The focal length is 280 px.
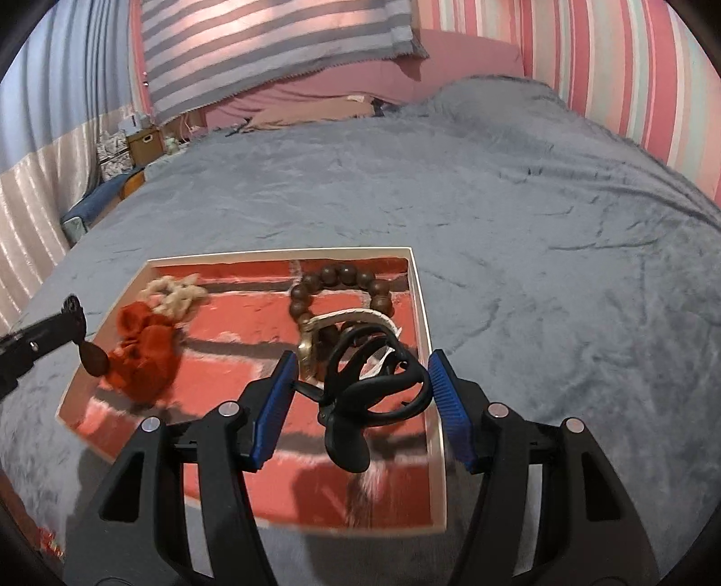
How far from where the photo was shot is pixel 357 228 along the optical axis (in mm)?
362

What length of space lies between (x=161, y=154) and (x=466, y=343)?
2276 mm

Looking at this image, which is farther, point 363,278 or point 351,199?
point 351,199

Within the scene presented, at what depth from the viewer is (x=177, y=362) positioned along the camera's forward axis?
0.695ft

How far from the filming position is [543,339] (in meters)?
0.208

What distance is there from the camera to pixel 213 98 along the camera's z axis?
1224 millimetres

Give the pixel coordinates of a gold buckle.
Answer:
(347, 318)

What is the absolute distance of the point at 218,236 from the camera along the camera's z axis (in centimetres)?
38.0

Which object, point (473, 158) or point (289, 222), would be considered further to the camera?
point (473, 158)

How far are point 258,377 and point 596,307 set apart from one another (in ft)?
1.088

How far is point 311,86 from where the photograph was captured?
125.5 cm

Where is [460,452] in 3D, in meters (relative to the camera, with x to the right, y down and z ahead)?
(0.029, 0.048, 0.067)

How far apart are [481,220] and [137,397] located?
1.493 feet

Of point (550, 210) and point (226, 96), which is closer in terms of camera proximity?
point (550, 210)

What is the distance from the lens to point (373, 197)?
1.430ft

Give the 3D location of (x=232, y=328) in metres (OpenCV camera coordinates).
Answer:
(-0.121, 0.040, 0.244)

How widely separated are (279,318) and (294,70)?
1574mm

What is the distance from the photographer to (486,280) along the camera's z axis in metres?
0.274
